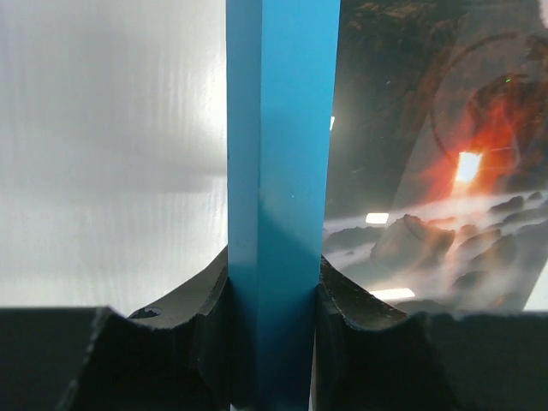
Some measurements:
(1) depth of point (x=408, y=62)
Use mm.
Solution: That's 179 mm.
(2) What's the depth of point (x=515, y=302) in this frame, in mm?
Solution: The depth is 344 mm.
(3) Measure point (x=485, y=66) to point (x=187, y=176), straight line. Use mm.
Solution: Estimated: 185 mm.
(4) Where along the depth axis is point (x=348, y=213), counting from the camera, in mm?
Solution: The camera is 210 mm from point (x=348, y=213).
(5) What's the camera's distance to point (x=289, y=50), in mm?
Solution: Roughly 71 mm from the viewpoint.
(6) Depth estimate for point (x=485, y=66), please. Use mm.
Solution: Depth: 198 mm.
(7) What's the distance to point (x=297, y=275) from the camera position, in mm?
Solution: Close to 90 mm.
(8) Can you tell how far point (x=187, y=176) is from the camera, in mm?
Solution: Depth: 167 mm.
